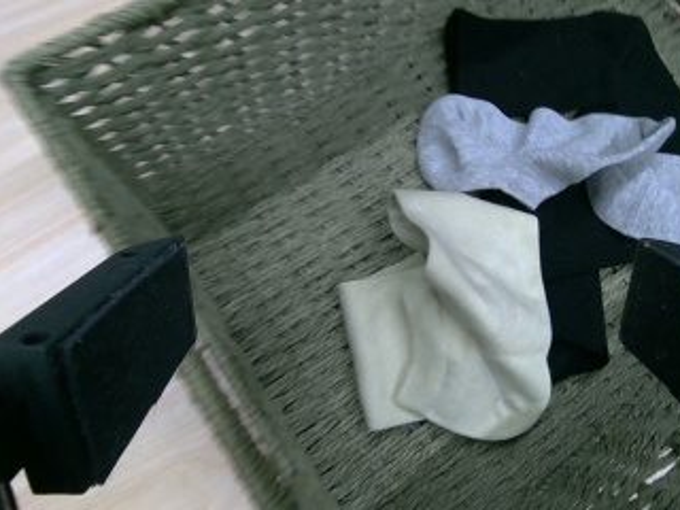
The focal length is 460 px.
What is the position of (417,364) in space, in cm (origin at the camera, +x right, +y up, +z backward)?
(4.0, -5.6, -23.4)

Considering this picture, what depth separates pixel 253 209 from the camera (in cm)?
27.4

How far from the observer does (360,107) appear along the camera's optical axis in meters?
0.29

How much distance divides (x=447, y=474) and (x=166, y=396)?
0.15m

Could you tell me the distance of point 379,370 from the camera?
0.24 m

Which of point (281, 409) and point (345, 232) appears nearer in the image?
point (281, 409)

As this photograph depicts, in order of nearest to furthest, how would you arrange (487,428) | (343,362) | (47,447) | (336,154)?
(47,447) < (487,428) < (343,362) < (336,154)

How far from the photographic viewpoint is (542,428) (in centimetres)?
24.2

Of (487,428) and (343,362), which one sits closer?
(487,428)

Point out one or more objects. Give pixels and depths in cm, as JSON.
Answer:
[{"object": "grey sock", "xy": [547, 149], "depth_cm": 24.8}, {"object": "black garment", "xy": [568, 64], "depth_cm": 28.9}, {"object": "cream sock", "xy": [460, 319], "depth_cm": 21.6}]

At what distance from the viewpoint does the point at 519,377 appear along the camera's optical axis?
21.6cm

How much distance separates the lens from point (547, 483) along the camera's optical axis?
9.23 inches

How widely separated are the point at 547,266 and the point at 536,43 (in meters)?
0.16

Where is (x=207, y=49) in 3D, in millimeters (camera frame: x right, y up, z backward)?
(-58, 90, -207)

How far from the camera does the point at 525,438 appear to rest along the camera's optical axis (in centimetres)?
24.1

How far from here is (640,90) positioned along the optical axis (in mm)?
287

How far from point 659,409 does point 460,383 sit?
11.4 cm

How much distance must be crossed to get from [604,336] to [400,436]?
0.12 metres
